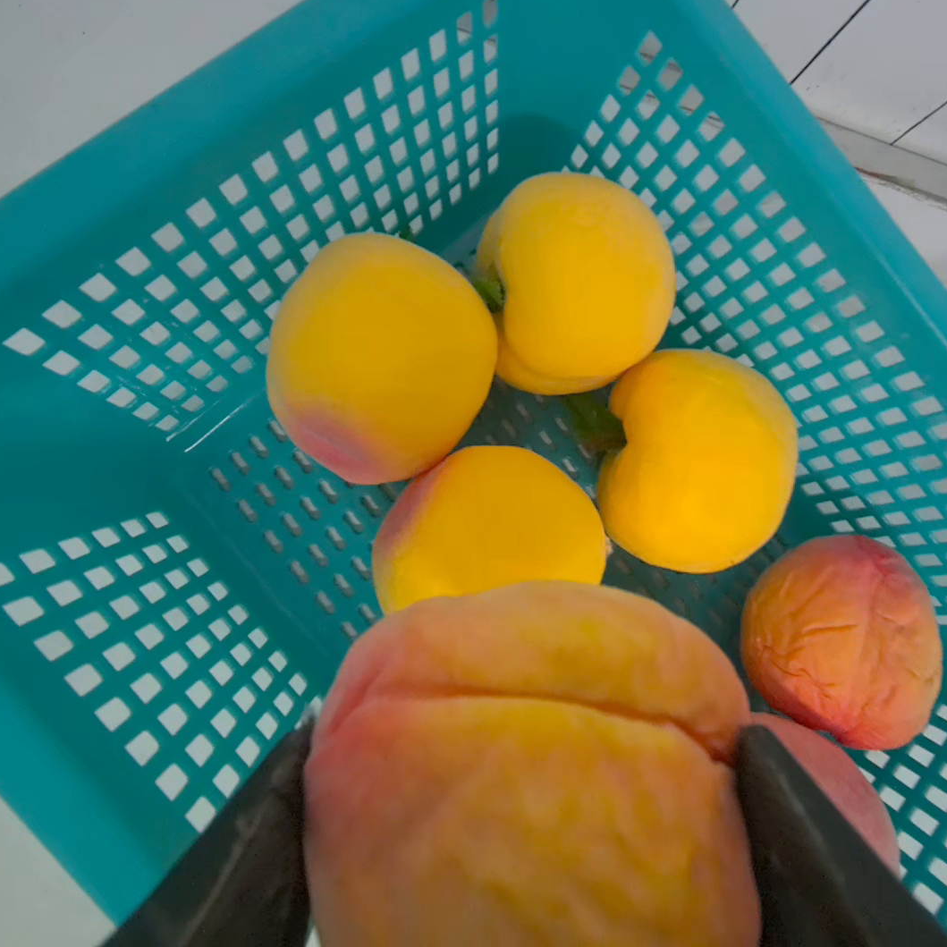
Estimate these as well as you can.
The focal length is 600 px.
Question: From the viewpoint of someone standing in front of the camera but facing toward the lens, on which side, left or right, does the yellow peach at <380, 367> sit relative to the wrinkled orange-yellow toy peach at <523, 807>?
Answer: Right.

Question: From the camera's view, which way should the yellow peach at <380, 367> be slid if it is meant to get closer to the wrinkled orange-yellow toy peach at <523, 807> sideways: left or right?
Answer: Right.

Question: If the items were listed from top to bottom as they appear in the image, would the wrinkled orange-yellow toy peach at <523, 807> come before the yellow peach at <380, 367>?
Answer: No.

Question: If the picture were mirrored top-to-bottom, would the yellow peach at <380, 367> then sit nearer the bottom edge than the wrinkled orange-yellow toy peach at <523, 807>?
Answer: Yes.

